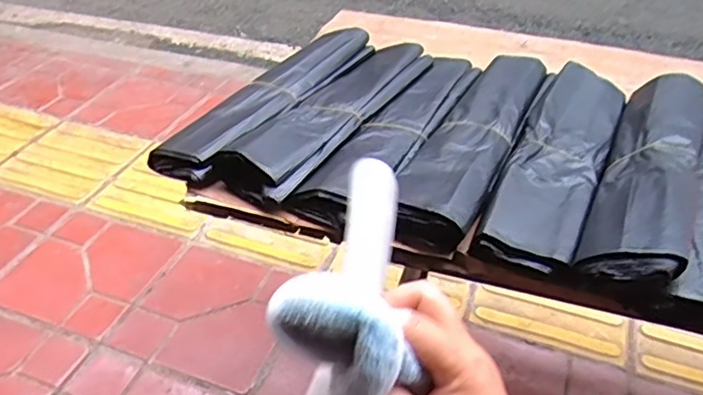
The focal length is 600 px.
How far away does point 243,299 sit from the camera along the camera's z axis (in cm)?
121.2

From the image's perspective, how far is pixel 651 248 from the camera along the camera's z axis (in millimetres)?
466

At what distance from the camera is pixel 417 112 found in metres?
0.69

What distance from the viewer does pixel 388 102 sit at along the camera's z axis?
0.71 metres

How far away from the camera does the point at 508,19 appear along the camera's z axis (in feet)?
7.48

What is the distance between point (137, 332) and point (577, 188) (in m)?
0.87

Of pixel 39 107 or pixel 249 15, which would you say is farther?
pixel 249 15

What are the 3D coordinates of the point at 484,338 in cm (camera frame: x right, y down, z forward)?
(23.9, 25.3, 108.3)

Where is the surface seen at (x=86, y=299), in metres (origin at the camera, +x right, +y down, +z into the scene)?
(-0.518, 0.200, 1.178)

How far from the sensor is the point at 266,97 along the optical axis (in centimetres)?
70.4

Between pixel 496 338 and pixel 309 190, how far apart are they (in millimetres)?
661

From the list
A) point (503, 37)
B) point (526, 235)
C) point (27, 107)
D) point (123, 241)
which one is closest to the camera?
point (526, 235)

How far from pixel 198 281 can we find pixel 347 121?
2.344ft

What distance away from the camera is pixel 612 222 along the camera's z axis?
0.50 meters

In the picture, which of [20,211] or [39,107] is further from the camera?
[39,107]

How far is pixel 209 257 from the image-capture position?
130.2cm

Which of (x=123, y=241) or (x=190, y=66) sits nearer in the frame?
(x=123, y=241)

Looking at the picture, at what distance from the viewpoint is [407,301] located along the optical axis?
0.34 metres

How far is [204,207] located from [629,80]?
1.921 feet

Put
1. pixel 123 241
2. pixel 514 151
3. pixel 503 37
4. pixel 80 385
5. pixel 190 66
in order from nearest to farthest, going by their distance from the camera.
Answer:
pixel 514 151, pixel 503 37, pixel 80 385, pixel 123 241, pixel 190 66

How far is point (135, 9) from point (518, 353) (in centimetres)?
215.7

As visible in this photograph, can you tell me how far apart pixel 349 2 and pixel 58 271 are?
1.65m

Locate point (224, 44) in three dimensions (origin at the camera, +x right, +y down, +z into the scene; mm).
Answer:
(-465, -562, 2207)
